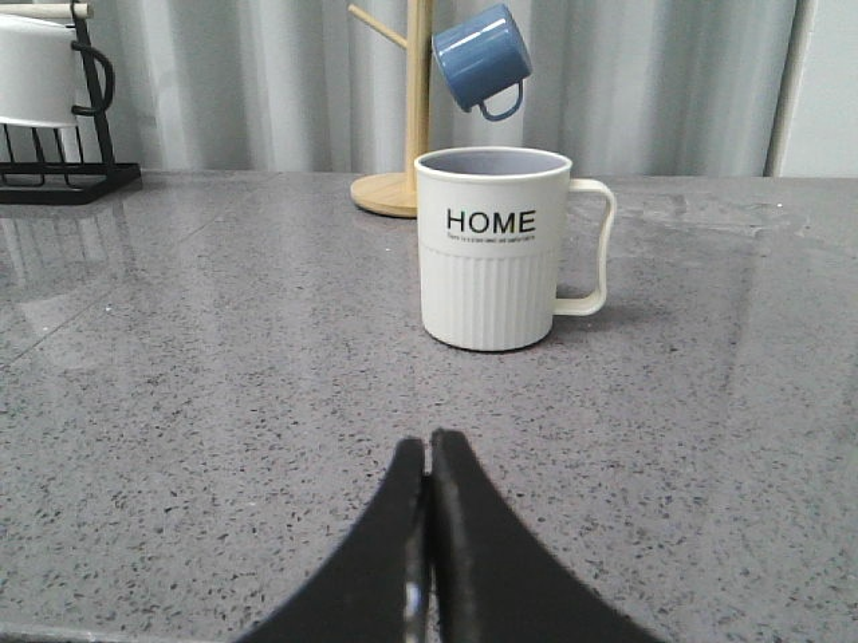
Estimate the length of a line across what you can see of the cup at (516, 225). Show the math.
True size ≈ 11.5 cm
Edges: (513, 147), (521, 347)
Apparent size = √((521 − 513)² + (347 − 147)²) = 200 px
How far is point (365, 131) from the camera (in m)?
0.765
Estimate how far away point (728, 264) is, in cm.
47.1
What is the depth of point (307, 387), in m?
0.313
